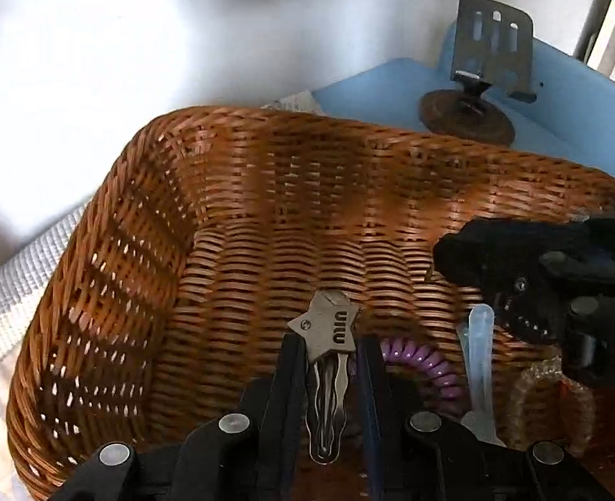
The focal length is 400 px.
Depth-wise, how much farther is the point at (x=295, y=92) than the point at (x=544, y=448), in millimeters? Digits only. 251
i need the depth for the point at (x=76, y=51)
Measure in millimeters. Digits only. 166
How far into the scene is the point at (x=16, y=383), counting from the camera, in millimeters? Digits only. 100
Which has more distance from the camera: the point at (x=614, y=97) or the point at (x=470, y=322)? point at (x=614, y=97)
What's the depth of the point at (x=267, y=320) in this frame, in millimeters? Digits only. 181
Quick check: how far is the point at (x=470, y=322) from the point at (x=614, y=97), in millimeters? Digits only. 293
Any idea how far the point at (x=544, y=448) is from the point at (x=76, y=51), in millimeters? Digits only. 250
